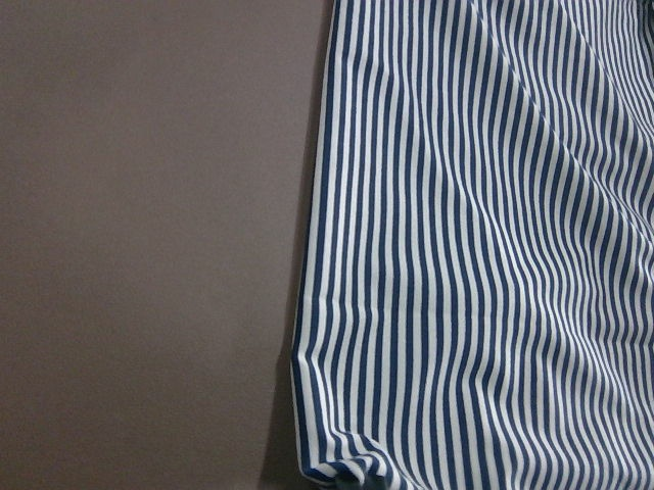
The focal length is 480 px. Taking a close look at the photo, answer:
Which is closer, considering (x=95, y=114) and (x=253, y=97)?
(x=95, y=114)

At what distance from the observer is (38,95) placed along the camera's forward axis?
168mm

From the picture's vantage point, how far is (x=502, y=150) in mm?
262

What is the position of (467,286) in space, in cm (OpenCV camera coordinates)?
(6.6, 1.8, 22.3)

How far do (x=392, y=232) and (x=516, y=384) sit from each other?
91 mm

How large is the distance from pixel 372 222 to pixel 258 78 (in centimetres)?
8.0

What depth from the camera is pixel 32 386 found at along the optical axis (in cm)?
14.7

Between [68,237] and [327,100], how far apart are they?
4.80 inches

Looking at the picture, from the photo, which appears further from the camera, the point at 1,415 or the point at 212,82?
the point at 212,82

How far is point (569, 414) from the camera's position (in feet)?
0.76

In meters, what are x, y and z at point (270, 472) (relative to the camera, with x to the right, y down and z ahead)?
(-0.020, 0.079, 0.167)

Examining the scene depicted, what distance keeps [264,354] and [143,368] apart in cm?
4.2

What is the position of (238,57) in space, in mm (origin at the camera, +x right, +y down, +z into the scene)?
(-38, -82, 204)

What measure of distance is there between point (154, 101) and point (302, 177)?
6.5 centimetres

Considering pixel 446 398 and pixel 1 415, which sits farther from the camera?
pixel 446 398

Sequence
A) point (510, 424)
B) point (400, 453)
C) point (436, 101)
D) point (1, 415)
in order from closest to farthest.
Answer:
1. point (1, 415)
2. point (400, 453)
3. point (510, 424)
4. point (436, 101)

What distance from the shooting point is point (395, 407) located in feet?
0.63

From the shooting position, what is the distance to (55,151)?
166mm

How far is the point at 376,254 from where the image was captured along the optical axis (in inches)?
8.13

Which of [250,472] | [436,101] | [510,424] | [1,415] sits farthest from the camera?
[436,101]

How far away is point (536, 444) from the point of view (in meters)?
0.21

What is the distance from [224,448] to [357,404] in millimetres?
53

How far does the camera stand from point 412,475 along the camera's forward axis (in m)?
0.19
